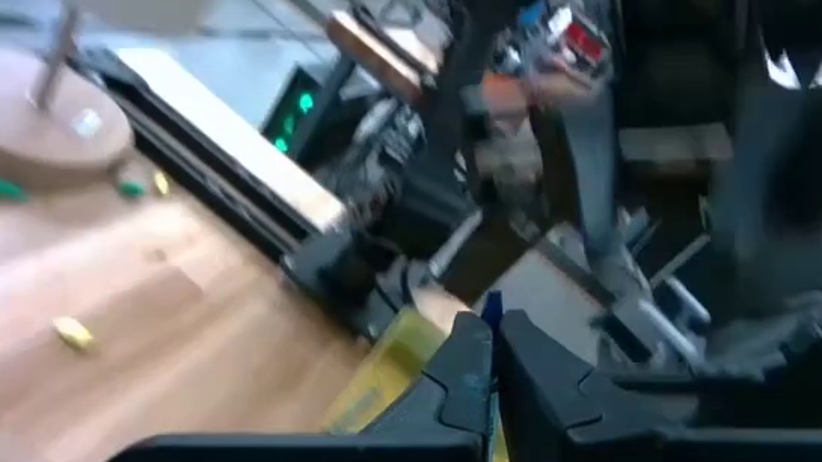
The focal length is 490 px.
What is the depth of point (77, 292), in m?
0.356
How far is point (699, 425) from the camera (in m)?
0.460
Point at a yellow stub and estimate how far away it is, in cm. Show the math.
Location: (74, 332)
Edges: (56, 319), (90, 347)
Span in the image = √((90 - 56)² + (347 - 319)²) = 44 px
Actual span ≈ 3.0 cm
Distance from the camera = focal length × actual span / span in the image = 490 × 3.0 / 44 = 33.4 cm
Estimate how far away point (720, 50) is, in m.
0.187
